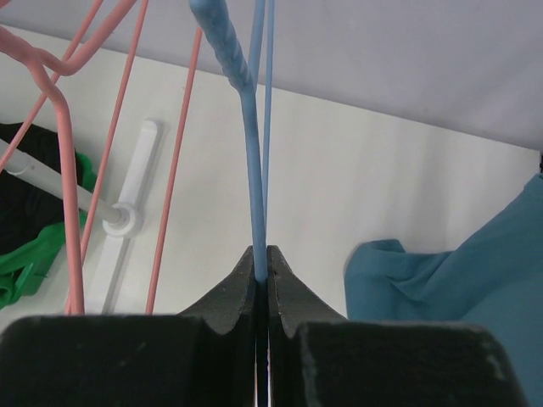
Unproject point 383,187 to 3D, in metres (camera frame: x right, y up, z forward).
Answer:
(0.192, 0.032, 0.572)

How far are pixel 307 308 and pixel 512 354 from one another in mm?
333

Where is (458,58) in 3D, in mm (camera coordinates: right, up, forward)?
(266, 209, 466)

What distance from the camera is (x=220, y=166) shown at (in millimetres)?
584

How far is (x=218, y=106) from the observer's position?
2.025 feet

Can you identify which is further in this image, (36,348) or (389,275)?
(389,275)

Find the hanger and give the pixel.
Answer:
(253, 169)

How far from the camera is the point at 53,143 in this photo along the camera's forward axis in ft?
1.725

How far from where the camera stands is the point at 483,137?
60.2 centimetres

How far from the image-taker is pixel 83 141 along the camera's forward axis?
0.601m

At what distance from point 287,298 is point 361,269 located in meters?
0.460

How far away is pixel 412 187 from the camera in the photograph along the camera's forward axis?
572 mm

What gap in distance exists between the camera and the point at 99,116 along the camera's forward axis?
0.614 meters

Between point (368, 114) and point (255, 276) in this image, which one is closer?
point (255, 276)

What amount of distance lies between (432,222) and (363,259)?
5.56 inches

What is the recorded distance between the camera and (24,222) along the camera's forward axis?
49.1 centimetres

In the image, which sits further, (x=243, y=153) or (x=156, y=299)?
(x=243, y=153)

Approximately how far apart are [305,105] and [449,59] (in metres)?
0.241
